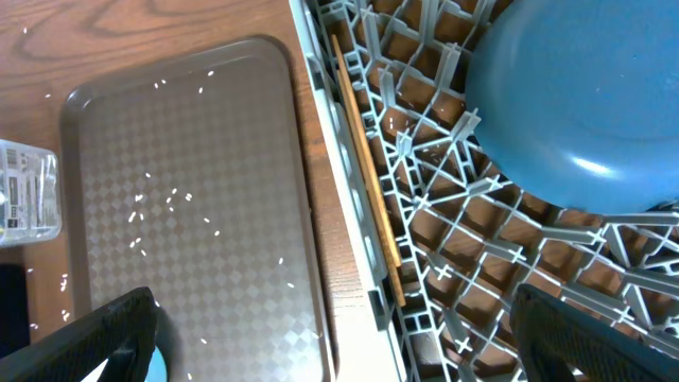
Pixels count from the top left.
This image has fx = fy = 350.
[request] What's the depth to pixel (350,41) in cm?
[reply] ~36.2cm
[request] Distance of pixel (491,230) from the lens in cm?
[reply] ~32.9cm
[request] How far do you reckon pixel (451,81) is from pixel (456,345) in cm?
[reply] ~22.7cm
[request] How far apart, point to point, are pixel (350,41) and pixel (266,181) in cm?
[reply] ~17.3cm
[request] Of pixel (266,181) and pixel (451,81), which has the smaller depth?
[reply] Pixel (451,81)
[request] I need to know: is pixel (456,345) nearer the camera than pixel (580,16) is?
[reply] No
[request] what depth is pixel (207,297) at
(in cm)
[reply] ~37.8cm
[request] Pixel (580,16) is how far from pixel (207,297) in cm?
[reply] ~41.9cm
